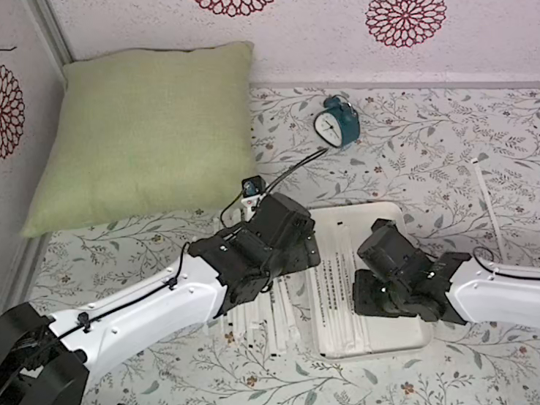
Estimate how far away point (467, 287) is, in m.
0.616
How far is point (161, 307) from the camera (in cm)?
52.4
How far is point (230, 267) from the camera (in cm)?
60.7
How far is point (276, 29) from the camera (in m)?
1.169
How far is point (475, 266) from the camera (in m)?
0.636
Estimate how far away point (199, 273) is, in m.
0.582
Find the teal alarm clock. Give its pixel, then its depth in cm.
(338, 121), 108.3 cm
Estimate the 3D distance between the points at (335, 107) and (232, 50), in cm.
26.2
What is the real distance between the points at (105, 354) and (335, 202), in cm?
62.6
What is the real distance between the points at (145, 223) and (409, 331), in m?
0.512
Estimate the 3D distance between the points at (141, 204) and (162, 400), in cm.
31.5
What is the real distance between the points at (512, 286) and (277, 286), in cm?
45.7
